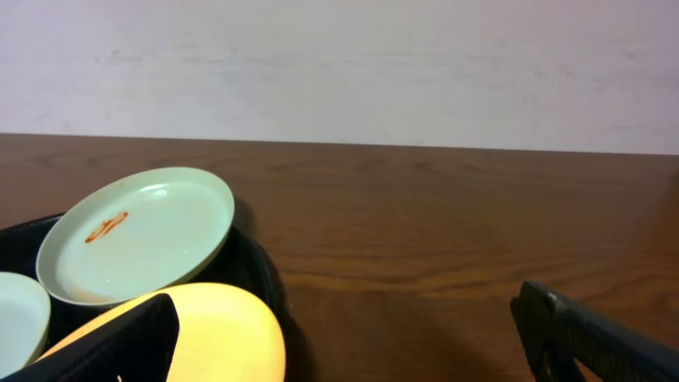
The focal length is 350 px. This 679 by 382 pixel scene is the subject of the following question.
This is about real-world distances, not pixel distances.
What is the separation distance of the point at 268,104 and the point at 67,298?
403 mm

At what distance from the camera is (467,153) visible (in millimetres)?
589

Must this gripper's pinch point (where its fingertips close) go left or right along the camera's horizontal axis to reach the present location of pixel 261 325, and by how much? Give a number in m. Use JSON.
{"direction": "left", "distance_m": 0.052}

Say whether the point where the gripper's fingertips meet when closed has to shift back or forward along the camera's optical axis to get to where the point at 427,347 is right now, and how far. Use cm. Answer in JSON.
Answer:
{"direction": "forward", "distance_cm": 17.8}

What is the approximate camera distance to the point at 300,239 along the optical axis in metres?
0.39

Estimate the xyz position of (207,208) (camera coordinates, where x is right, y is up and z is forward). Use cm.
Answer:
(-14.3, -2.1, 38.1)

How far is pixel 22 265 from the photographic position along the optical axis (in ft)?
1.11

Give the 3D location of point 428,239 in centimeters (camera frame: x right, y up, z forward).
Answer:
(10.3, -5.6, 38.7)

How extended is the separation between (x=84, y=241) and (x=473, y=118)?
57.2 centimetres

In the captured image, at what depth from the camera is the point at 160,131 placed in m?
0.63

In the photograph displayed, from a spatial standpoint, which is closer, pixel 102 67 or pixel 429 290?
pixel 429 290

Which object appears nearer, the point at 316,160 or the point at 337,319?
the point at 337,319

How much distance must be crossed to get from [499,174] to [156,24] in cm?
57.8

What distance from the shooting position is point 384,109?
58.6 centimetres

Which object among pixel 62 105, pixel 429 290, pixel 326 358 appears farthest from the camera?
pixel 62 105

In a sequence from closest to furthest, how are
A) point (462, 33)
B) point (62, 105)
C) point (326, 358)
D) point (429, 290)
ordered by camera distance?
point (326, 358) < point (429, 290) < point (462, 33) < point (62, 105)

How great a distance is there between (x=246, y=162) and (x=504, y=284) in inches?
15.72

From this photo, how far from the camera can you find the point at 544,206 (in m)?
0.45

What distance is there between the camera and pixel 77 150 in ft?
1.93

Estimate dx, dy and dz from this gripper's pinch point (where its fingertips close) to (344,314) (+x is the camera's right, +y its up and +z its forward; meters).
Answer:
(0.007, -0.074, 0.204)

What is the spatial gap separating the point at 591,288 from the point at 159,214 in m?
0.45

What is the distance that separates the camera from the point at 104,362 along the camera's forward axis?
0.07 metres

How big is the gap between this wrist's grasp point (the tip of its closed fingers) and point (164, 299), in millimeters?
47

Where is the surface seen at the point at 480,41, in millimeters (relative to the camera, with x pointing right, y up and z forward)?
(220, 226, 523)

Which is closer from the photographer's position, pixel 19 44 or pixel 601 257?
pixel 601 257

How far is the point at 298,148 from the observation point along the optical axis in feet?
1.97

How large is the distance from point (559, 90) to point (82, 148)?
2.671 ft
